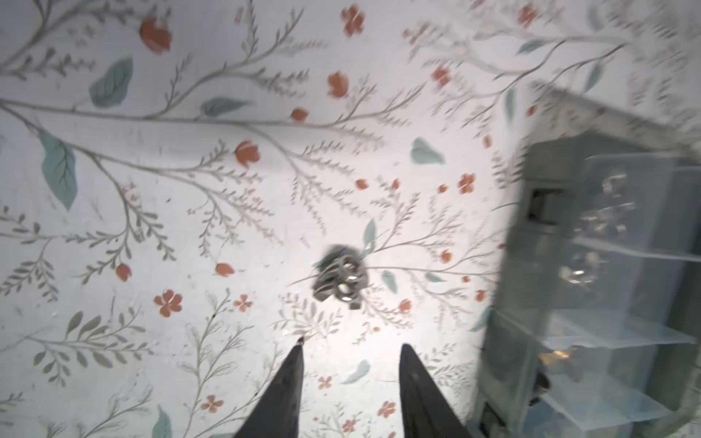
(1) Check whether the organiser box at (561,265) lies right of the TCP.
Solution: Yes.
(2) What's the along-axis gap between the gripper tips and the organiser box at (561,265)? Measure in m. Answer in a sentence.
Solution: The gripper's remaining advance to be level with the organiser box at (561,265) is 0.085 metres.
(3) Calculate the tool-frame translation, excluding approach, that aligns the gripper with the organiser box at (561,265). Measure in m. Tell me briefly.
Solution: Move 0.157 metres right and 0.022 metres down.
